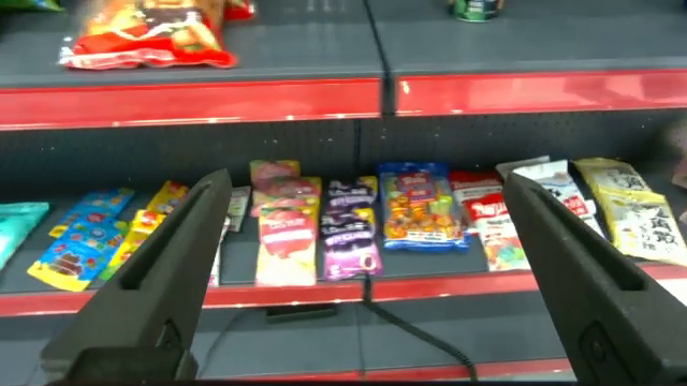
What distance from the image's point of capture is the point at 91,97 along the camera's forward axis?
0.350 meters

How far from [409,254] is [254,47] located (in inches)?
17.92

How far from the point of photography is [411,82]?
0.353m

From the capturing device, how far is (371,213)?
73.1 cm

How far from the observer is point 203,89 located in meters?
0.347

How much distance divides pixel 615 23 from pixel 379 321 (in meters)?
0.819

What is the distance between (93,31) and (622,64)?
1.773ft

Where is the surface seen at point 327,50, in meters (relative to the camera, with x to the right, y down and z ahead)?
(-0.016, -0.166, 0.394)

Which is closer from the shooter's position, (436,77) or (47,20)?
(436,77)

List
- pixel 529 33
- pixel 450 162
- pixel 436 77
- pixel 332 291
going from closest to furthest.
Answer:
pixel 436 77 → pixel 529 33 → pixel 332 291 → pixel 450 162

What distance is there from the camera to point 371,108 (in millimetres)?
361

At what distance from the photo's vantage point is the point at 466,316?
3.285 feet

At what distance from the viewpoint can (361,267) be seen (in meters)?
0.653

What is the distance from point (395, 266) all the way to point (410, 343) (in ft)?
1.310

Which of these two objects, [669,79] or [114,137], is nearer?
[669,79]

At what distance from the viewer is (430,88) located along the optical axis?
355 mm

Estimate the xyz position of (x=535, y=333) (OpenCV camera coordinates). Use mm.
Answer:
(533, 371, 977)

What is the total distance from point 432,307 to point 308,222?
0.525m

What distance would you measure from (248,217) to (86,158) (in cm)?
38.2

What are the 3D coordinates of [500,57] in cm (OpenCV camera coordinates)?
(16.8, -15.1, 37.4)

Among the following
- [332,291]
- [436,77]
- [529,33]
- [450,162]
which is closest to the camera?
[436,77]

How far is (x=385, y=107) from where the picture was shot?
365 millimetres

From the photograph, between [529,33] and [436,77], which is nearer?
[436,77]
